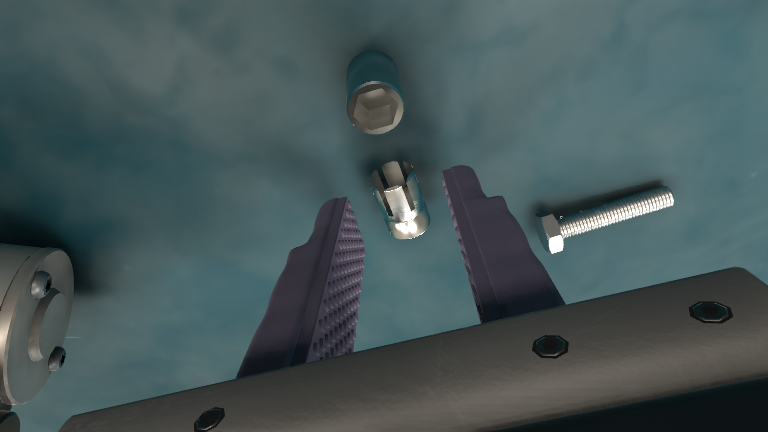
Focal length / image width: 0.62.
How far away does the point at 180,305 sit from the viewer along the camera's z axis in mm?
245

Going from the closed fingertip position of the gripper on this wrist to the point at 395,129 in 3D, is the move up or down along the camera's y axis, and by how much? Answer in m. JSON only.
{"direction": "up", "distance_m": 0.032}

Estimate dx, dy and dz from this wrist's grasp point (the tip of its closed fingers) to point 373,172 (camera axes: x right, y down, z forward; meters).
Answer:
(-0.011, -0.016, 0.010)

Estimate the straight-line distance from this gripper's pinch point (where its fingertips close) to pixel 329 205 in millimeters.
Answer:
28

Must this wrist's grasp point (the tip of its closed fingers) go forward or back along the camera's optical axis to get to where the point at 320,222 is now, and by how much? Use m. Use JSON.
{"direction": "back", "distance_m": 0.021}

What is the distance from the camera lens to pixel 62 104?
175mm

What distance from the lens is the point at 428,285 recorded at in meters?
0.247

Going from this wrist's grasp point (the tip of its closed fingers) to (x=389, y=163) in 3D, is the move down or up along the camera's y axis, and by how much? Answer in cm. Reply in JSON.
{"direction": "up", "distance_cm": 2.0}

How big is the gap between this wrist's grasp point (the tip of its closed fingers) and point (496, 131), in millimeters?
50

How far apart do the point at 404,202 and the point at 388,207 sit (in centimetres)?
1.2

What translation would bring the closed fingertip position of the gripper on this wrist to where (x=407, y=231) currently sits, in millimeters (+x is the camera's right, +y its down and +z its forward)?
(3, 8, 12)

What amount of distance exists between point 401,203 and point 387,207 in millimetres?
12

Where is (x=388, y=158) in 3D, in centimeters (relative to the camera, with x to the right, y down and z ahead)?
(0.2, -2.3, 19.8)

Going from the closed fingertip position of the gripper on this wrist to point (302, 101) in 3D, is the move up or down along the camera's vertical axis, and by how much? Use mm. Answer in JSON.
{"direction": "up", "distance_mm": 41}

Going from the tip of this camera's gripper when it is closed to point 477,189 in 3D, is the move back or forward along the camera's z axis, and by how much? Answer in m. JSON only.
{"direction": "back", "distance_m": 0.032}

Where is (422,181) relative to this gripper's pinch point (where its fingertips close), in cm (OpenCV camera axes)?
(0.9, -1.3, 2.0)

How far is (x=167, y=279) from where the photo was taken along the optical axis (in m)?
0.233

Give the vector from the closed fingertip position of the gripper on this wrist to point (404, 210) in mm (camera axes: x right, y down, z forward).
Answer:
(1, 0, 5)

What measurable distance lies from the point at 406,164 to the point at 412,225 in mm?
25

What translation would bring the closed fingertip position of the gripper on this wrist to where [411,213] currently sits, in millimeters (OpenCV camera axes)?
(4, 1, 7)
